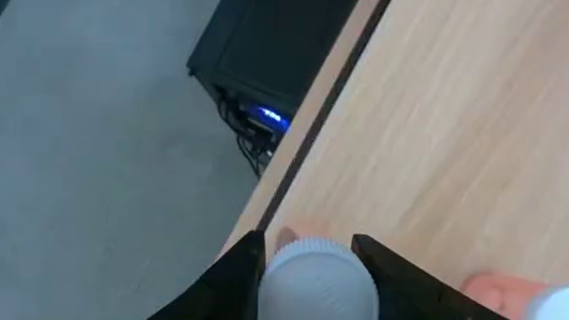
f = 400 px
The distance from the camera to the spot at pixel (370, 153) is 7.0 in.
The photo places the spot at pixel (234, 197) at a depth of 41.7 in.
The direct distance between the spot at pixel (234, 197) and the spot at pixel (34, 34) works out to 32.1 in.
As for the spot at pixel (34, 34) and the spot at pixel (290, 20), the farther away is the spot at pixel (34, 34).
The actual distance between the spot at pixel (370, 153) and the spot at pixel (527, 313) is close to 3.4 in.
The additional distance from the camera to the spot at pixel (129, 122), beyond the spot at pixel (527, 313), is 40.2 in.
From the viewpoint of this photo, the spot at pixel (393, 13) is 7.7 in away.
